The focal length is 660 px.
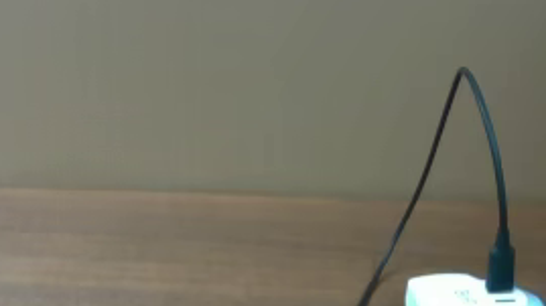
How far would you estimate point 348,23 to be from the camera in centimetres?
58.7

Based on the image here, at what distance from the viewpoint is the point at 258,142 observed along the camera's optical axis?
63.3 cm

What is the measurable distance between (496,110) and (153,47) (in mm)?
317

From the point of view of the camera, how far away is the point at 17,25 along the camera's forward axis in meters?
0.613

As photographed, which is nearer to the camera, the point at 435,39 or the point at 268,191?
the point at 435,39

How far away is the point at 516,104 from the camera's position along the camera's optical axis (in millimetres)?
600

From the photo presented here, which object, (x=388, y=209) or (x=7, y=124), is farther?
(x=7, y=124)

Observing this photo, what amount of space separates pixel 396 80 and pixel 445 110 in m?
0.052

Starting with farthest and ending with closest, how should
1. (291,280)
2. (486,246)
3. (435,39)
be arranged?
(435,39) → (486,246) → (291,280)

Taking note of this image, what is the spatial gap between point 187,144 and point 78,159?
4.47 inches

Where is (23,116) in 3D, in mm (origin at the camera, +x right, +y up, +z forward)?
(-244, 35, 645)

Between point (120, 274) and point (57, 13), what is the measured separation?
0.836ft

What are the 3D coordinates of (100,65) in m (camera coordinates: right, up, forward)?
(-0.161, 0.080, 0.619)

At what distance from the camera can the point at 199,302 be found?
0.466 meters

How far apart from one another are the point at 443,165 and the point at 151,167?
0.283 metres

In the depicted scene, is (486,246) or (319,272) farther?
(486,246)

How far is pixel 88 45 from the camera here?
614mm

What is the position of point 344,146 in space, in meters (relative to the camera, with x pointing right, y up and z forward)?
(0.067, 0.005, 0.627)

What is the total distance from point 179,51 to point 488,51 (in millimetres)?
274

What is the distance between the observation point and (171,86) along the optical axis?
2.037ft

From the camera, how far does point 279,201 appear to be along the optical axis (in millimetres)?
631

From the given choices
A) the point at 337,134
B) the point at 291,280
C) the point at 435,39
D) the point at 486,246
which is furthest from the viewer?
the point at 337,134

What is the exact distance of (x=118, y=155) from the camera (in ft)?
2.133
